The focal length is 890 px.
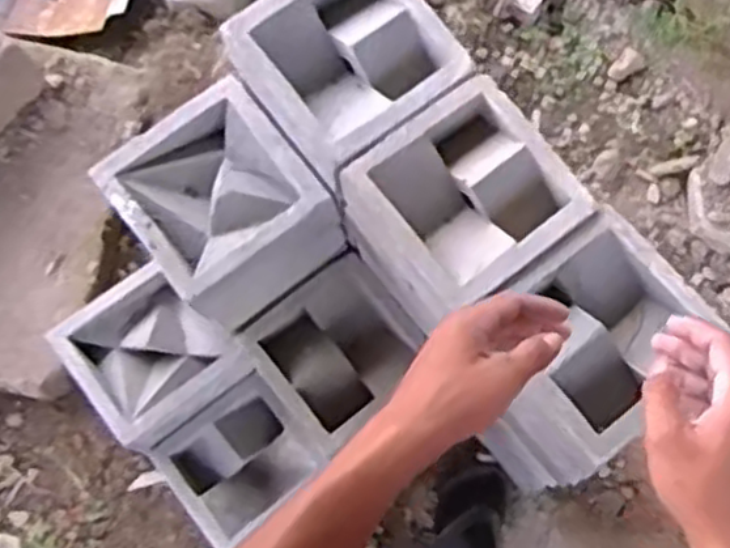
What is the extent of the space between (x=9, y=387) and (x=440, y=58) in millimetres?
969

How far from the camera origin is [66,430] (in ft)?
5.189

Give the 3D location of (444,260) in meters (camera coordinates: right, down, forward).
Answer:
(0.085, -0.014, 0.936)

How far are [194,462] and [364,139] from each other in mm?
678

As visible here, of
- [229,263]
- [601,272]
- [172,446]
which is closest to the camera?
[601,272]

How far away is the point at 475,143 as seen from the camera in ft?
3.262

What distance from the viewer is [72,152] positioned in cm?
160.0

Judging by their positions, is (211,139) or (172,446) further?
(172,446)

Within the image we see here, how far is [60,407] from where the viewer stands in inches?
62.73

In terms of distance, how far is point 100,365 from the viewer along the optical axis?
1347mm

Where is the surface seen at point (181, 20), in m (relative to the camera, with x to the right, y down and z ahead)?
(-0.342, -0.482, 1.725)

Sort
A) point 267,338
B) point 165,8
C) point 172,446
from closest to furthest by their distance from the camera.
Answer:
point 267,338, point 172,446, point 165,8

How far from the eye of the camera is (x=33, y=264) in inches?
61.57

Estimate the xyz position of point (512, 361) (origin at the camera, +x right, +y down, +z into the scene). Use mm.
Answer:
(90, 53, 535)

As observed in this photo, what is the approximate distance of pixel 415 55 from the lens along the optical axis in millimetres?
990

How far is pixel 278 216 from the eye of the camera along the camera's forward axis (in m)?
1.046

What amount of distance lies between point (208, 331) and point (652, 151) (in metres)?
0.870

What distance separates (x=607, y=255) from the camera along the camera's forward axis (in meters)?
0.910

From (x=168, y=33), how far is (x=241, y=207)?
31.43 inches

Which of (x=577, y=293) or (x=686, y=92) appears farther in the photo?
(x=686, y=92)

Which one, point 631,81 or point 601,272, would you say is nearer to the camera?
point 601,272

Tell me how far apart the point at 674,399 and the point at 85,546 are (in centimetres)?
127.7

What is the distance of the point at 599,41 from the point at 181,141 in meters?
0.924
